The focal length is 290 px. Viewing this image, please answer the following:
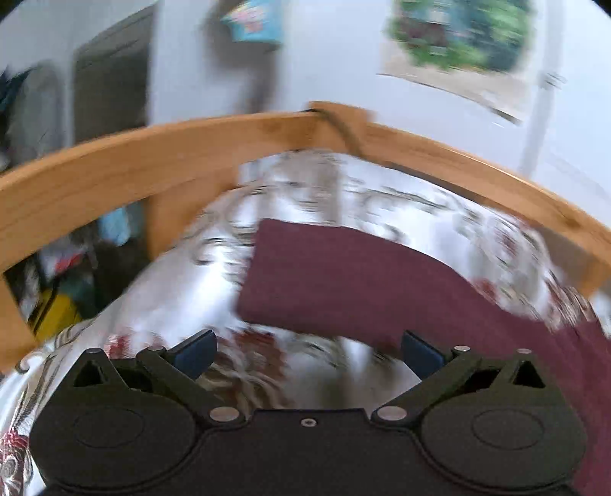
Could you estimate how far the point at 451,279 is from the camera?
26.3 centimetres

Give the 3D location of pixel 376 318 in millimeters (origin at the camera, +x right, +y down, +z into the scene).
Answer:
(52, 42, 215)

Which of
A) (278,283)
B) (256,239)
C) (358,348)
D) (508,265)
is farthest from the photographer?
(508,265)

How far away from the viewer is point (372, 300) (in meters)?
0.22

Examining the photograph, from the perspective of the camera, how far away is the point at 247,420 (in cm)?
5.8

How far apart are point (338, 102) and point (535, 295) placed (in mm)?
477

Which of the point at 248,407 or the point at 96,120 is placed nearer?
the point at 248,407

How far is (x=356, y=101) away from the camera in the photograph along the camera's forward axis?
0.46 meters

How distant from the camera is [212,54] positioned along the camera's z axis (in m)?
0.54

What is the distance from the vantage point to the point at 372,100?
450 mm

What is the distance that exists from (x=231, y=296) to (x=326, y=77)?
1.522 ft

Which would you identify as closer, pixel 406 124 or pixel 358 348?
pixel 358 348

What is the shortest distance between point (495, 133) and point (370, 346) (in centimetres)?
42.8

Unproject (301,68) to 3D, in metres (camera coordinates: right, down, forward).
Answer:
(-0.015, -0.386, 0.473)

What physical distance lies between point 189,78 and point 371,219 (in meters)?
0.67

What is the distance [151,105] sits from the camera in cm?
70.1

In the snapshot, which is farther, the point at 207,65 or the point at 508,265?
the point at 207,65

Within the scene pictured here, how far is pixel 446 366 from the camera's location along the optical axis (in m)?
0.08

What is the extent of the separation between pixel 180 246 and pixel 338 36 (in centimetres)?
47.3

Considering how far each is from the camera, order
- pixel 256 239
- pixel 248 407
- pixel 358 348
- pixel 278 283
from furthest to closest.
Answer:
pixel 256 239
pixel 278 283
pixel 358 348
pixel 248 407

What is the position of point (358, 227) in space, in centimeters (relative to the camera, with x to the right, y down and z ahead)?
(4.6, -3.5, 27.1)

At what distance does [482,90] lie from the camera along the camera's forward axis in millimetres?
350

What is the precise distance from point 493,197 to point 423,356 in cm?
38.4
